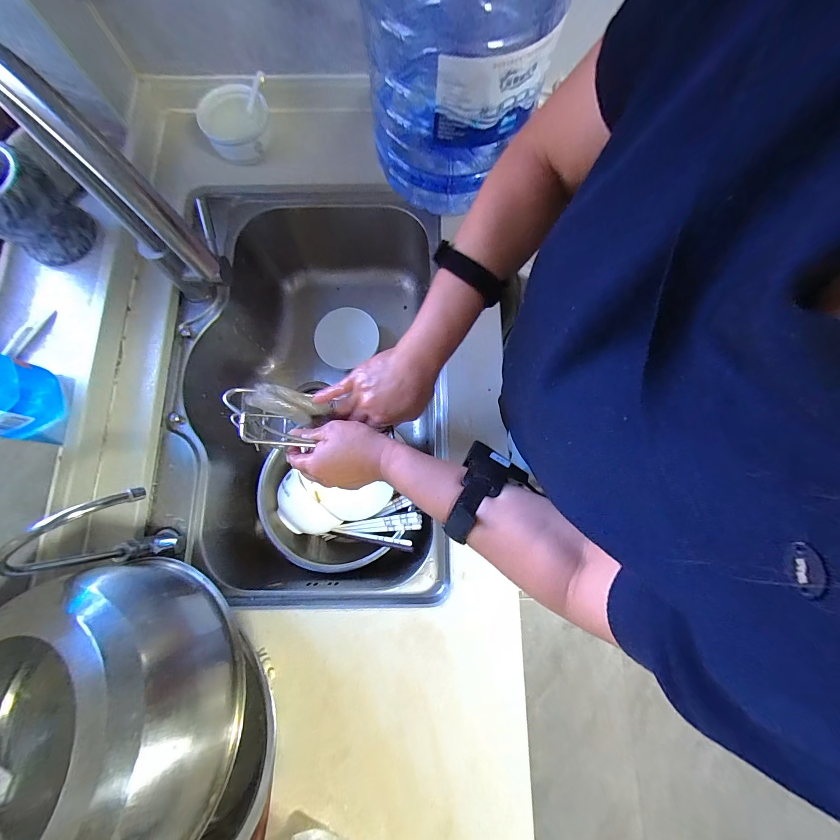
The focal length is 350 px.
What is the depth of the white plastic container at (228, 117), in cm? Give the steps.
Edge pixels: (257, 72), (257, 162)
Actual size ≈ 15.4 cm
Size in the image = 162 − 72 = 90 px
Depth = focal length × actual size ÷ size in the image = 350 × 15.4 ÷ 90 = 59.9 cm
